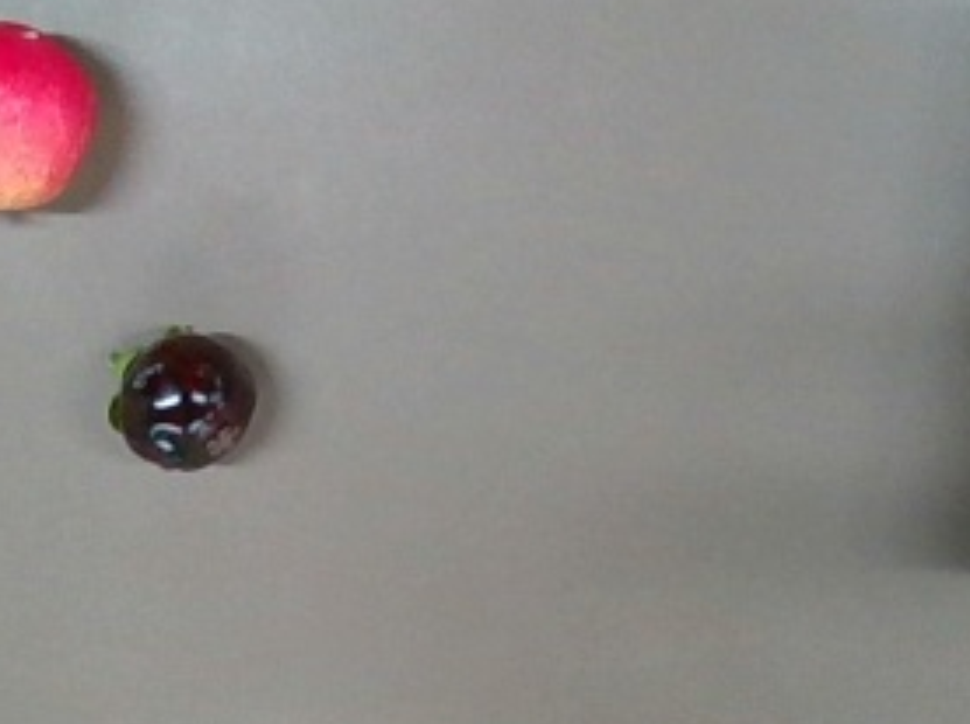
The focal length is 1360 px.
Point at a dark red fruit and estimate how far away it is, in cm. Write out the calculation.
Position in the image: (180, 410)
Opposite edges: (122, 380), (248, 422)
Span in the image = √((248 − 122)² + (422 − 380)²) = 133 px
Real span ≈ 5.7 cm
Distance from the camera = focal length × real span / span in the image = 1360 × 5.7 / 133 = 58.3 cm
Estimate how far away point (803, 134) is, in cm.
59.4
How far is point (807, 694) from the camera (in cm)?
63.3
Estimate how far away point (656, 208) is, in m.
0.603
